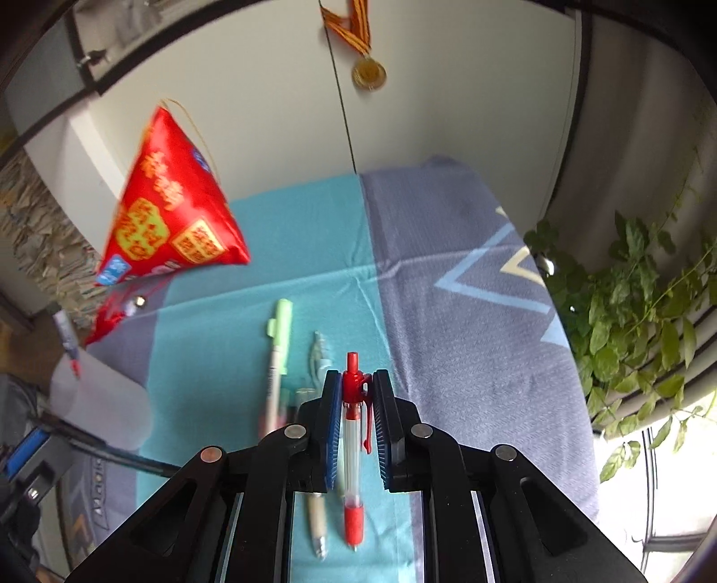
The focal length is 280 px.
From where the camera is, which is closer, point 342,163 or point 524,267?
point 524,267

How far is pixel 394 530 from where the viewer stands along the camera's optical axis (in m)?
0.14

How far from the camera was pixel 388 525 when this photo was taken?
5.46 inches

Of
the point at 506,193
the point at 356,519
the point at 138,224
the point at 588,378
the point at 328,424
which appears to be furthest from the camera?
the point at 506,193

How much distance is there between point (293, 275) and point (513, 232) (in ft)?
0.77

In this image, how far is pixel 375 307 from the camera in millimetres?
230

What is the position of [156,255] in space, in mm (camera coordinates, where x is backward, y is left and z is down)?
(-237, 214, -54)

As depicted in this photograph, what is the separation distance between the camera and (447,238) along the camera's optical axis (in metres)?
0.26

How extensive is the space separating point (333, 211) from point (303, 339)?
164 mm

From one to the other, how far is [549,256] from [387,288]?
433 millimetres

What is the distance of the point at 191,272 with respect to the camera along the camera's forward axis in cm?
29.6

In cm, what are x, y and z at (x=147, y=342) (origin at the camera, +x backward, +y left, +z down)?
(-24.9, 24.0, 4.2)

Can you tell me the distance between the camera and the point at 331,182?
34.6cm

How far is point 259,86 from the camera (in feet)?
1.20

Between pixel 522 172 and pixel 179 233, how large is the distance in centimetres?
71.9

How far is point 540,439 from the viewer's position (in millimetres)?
151

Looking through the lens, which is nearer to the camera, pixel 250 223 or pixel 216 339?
pixel 216 339
